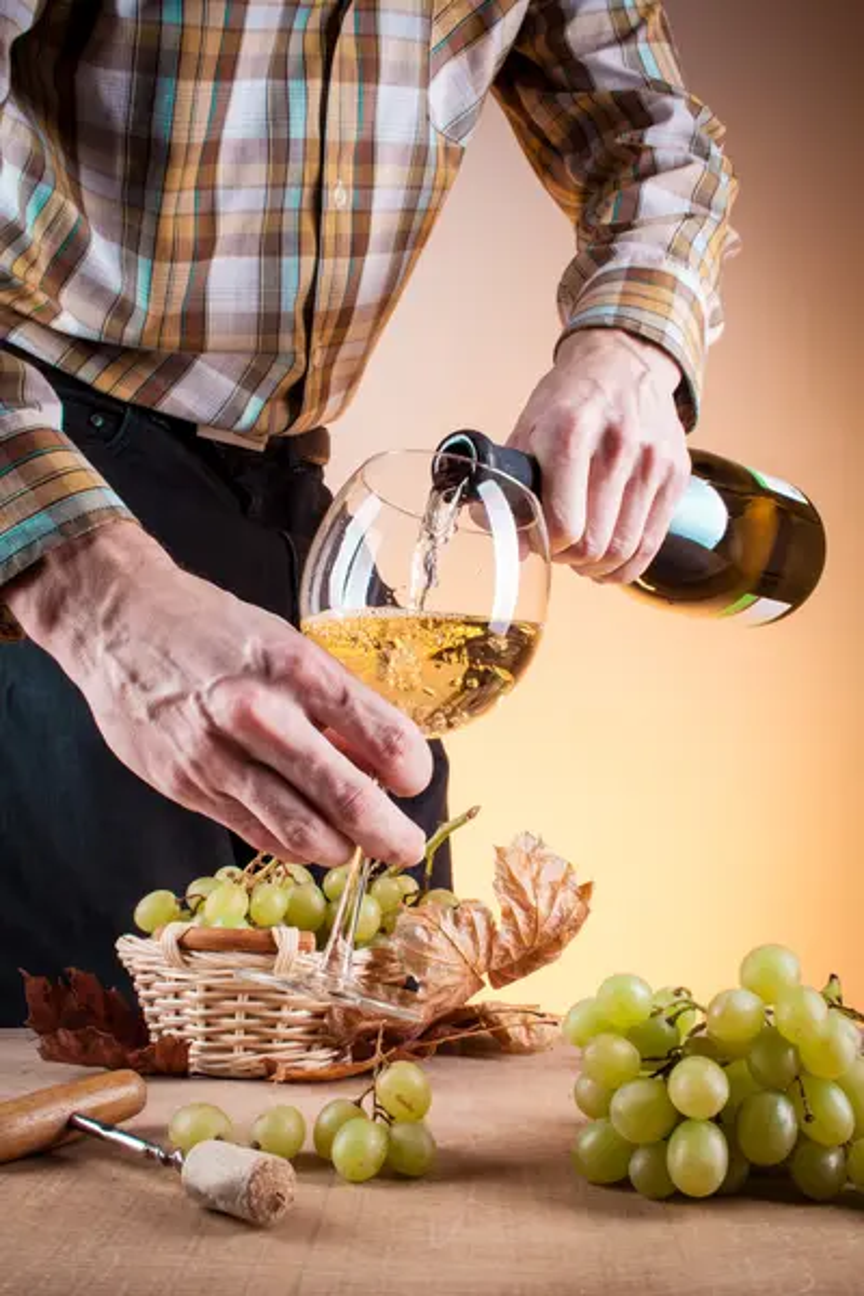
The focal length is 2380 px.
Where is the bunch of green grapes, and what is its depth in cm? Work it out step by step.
Pixel: (286, 899)
Endpoints: (139, 903), (454, 899)
Size in the image = sqrt((454 - 139)^2 + (903 - 899)^2) = 315 px
Actual size: about 13.6 cm
Distance from the camera = focal length * actual size / size in the image = 2380 * 13.6 / 315 = 102.8 cm
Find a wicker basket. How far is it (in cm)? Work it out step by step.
Pixel: (230, 1003)
Endpoints: (117, 951), (346, 1050)
Size in the image = sqrt((346 - 117)^2 + (1050 - 951)^2) = 249 px
Actual size: about 10.2 cm
Distance from the camera = focal length * actual size / size in the image = 2380 * 10.2 / 249 = 97.5 cm
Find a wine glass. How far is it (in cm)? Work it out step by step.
Pixel: (422, 627)
Endpoints: (344, 999), (456, 459)
Size in the image = sqrt((456 - 344)^2 + (999 - 459)^2) = 551 px
Actual size: about 20.9 cm
Distance from the camera = focal length * actual size / size in the image = 2380 * 20.9 / 551 = 90.3 cm
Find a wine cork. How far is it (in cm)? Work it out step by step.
Pixel: (240, 1182)
Endpoints: (184, 1163), (292, 1199)
Size in the image = sqrt((292 - 184)^2 + (1199 - 1163)^2) = 114 px
Actual size: about 3.7 cm
Distance from the camera = focal length * actual size / size in the image = 2380 * 3.7 / 114 = 77.2 cm
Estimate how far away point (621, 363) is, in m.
1.092
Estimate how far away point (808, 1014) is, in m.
0.795
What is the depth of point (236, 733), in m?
0.843
